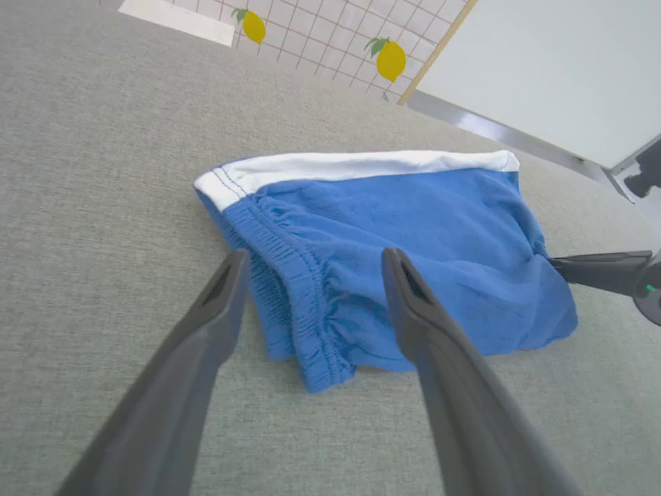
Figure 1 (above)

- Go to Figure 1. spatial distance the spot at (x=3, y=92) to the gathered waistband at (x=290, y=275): 20.3 cm.
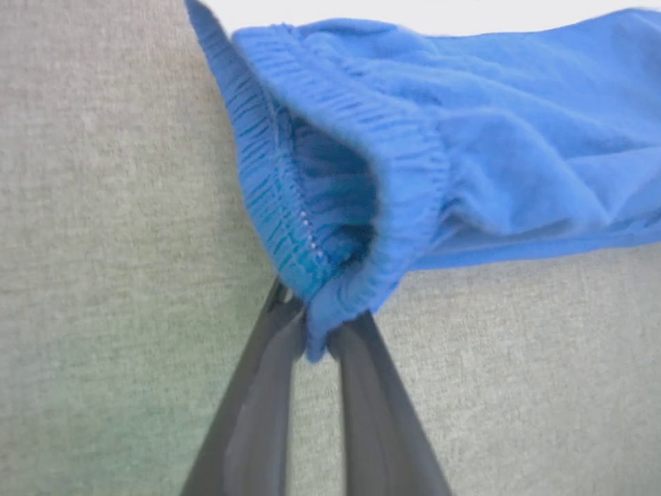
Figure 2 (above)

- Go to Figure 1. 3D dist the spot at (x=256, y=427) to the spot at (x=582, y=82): 141.8 cm.
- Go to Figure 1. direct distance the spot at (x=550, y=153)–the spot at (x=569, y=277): 136.9 cm.
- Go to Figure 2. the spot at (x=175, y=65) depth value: 11.7 cm.
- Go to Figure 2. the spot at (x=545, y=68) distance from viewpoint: 16.4 cm.
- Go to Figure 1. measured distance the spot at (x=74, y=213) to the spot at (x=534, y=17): 119.0 cm.
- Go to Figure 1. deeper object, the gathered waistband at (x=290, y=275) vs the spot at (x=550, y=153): The spot at (x=550, y=153).
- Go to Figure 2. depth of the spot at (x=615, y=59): 18.4 cm.
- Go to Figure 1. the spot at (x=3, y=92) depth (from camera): 17.3 cm.
